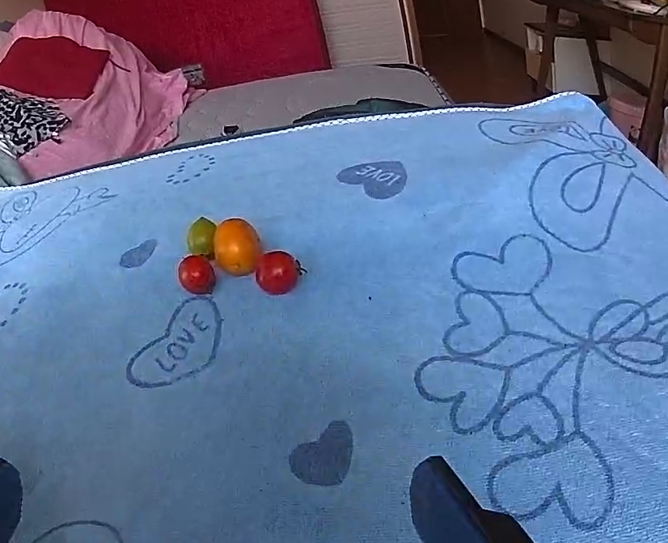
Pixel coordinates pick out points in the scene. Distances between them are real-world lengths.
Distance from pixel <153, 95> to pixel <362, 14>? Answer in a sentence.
I get 69.9 inches.

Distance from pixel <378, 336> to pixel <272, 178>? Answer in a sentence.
I get 9.3 inches.

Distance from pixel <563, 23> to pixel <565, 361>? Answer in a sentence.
I get 110.9 inches.

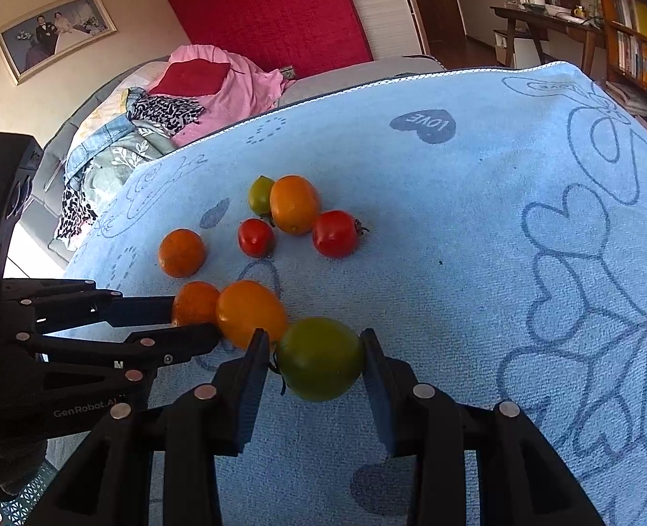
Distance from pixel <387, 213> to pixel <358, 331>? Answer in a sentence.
I get 3.3 inches.

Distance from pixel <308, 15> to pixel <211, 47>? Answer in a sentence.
I get 45.5 inches.

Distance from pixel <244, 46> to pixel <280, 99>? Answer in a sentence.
I get 58.4 inches.

